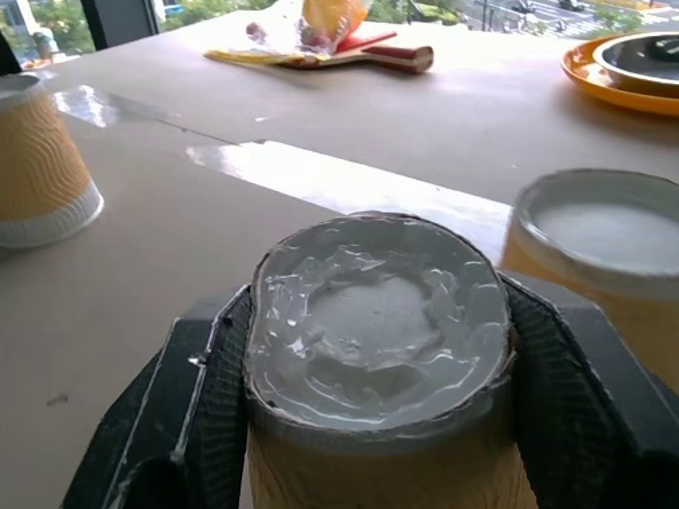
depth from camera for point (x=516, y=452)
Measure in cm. 8.8 cm
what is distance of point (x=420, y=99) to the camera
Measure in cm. 46.1 cm
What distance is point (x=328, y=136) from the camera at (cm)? 40.0 cm
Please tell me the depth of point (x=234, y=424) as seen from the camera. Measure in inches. 3.1 in
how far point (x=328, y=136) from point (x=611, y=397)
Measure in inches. 14.0 in
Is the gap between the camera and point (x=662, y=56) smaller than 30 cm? nope
